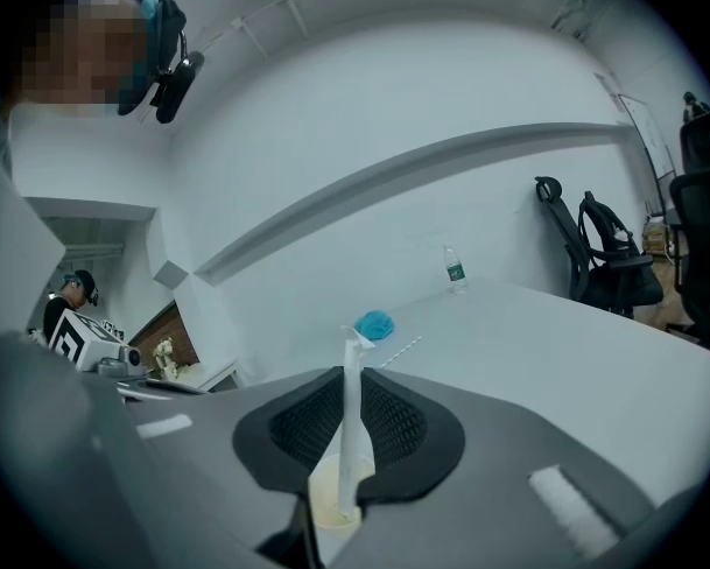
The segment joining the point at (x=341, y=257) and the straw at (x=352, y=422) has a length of 97.8 centimeters.
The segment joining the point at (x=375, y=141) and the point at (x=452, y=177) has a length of 49.0 centimeters.
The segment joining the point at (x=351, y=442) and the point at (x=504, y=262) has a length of 122.3 centimeters.
